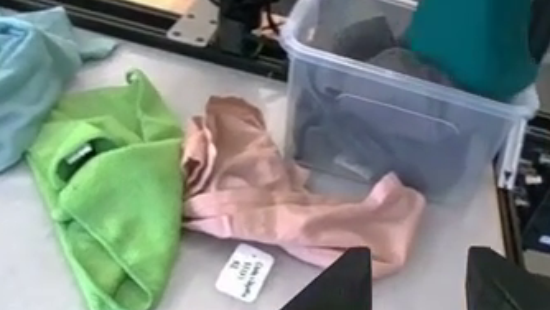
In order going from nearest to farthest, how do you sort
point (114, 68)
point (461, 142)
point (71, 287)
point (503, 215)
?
point (71, 287) < point (461, 142) < point (503, 215) < point (114, 68)

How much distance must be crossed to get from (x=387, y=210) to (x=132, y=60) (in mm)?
380

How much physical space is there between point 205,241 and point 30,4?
1.445 feet

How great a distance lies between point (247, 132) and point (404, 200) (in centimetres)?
17.4

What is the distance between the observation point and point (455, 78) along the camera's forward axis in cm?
51.1

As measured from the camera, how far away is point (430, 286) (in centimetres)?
48.9

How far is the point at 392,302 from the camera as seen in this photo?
0.470 m

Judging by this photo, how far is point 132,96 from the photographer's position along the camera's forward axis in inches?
24.12

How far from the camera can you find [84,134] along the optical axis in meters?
0.511

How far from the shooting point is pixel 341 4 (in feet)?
2.026

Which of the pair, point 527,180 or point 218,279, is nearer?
point 218,279

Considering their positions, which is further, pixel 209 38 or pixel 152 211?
pixel 209 38

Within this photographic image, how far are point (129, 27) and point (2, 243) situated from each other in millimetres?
349

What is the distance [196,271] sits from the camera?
0.475 m

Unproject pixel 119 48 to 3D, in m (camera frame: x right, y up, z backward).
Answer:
(-0.189, 0.132, -0.722)

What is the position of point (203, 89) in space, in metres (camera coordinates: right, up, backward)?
(-0.083, 0.078, -0.682)

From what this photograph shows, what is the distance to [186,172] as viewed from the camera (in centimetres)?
51.7

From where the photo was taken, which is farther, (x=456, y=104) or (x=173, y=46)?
(x=173, y=46)

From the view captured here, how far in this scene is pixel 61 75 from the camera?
2.030 feet

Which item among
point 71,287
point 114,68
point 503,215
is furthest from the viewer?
point 114,68

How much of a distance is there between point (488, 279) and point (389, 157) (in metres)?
0.474

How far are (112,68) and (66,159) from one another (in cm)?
22.3

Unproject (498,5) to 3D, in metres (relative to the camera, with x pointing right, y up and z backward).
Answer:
(0.202, 0.136, -0.463)
